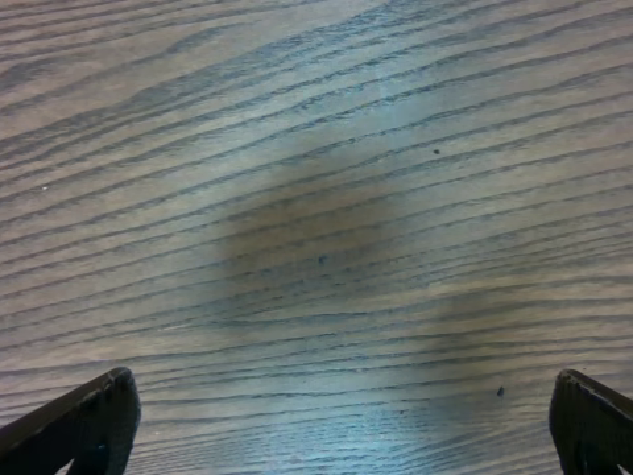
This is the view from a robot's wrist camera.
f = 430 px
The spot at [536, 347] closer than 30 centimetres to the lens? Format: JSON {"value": true}
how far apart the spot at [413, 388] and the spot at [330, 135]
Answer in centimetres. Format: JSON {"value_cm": 11.7}
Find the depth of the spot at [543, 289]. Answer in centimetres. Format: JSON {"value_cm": 18.0}
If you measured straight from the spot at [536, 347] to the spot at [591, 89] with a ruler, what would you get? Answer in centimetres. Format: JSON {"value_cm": 11.2}
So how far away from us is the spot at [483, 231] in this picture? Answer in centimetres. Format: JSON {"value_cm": 17.7}
